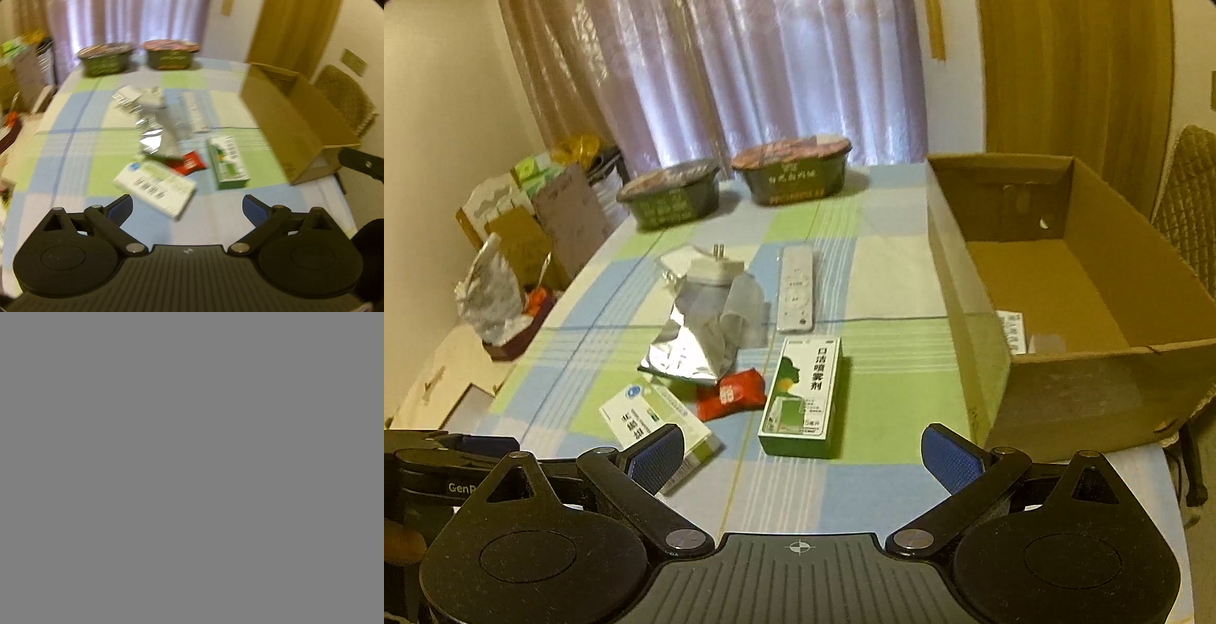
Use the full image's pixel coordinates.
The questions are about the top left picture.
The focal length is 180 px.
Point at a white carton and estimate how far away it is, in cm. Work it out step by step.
Position in the image: (155, 186)
Endpoints: (123, 168), (188, 202)
Size in the image = sqrt((188 - 123)^2 + (202 - 168)^2) = 73 px
True size ≈ 12.5 cm
Depth = focal length * true size / size in the image = 180 * 12.5 / 73 = 30.8 cm
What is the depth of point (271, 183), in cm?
35.7
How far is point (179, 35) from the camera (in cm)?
127.6
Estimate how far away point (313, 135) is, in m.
0.28
